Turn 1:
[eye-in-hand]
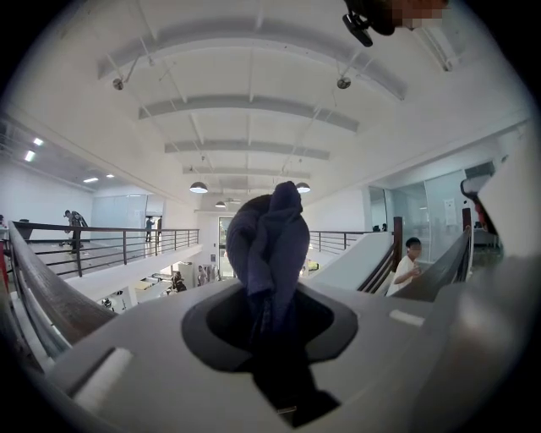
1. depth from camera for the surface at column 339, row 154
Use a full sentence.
From the viewpoint of this photo, the surface at column 339, row 154 is 2.70 metres away.
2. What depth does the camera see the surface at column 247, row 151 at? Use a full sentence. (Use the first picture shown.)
The camera's distance to the surface at column 247, row 151 comes out to 2.75 metres.
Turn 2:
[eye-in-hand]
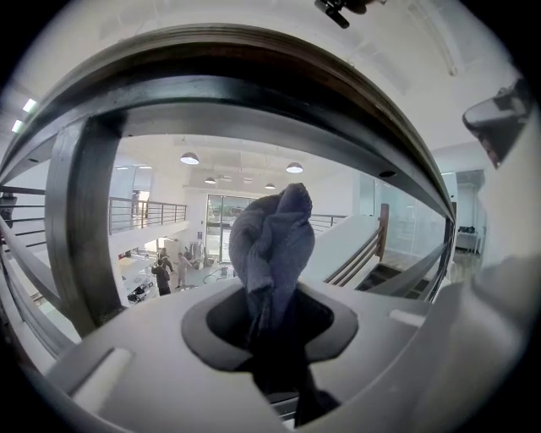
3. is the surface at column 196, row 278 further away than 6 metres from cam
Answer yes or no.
No
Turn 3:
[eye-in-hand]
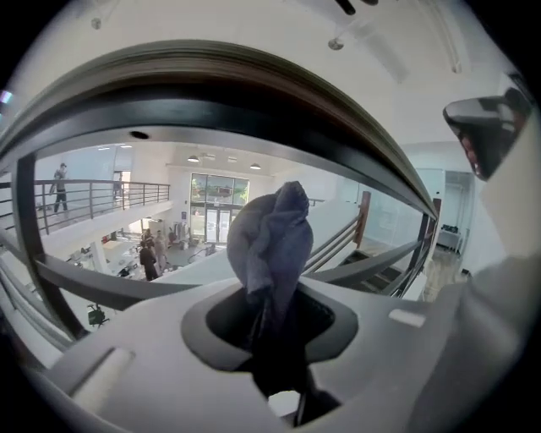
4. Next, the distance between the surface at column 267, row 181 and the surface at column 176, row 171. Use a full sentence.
The vector from the surface at column 267, row 181 to the surface at column 176, row 171 has a length of 4.04 metres.
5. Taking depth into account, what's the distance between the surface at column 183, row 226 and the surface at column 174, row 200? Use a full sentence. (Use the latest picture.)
The straight-line distance between the surface at column 183, row 226 and the surface at column 174, row 200 is 1.15 metres.
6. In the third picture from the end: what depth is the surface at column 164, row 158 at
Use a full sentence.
The z-distance from the camera to the surface at column 164, row 158 is 2.52 metres.
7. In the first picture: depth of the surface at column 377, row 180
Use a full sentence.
The distance from the camera to the surface at column 377, row 180 is 1.81 metres.
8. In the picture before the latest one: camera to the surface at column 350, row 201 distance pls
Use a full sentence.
The surface at column 350, row 201 has a depth from the camera of 2.46 metres.
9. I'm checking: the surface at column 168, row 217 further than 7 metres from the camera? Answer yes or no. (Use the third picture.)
No
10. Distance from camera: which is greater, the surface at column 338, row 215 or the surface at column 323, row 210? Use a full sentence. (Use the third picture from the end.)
Between the surface at column 338, row 215 and the surface at column 323, row 210, the greater distance from the camera belongs to the surface at column 323, row 210.
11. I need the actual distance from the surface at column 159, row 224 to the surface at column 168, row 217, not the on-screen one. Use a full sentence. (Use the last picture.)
The straight-line distance between the surface at column 159, row 224 and the surface at column 168, row 217 is 0.53 metres.
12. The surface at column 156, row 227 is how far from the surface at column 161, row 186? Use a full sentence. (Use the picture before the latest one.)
The surface at column 156, row 227 lies at a distance from the surface at column 161, row 186 of about 1.26 metres.
